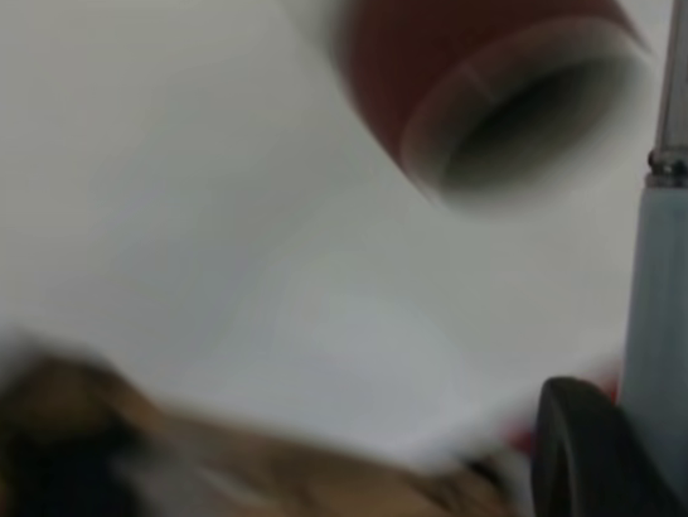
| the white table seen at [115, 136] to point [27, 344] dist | 5.9 inches |
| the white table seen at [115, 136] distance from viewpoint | 12.8 inches |
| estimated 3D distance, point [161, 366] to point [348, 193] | 6.5 inches |
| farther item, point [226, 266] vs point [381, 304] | point [381, 304] |
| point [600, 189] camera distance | 19.1 inches |
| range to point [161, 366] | 18.7 inches |
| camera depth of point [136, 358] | 18.0 inches |
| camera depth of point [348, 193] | 16.1 inches |
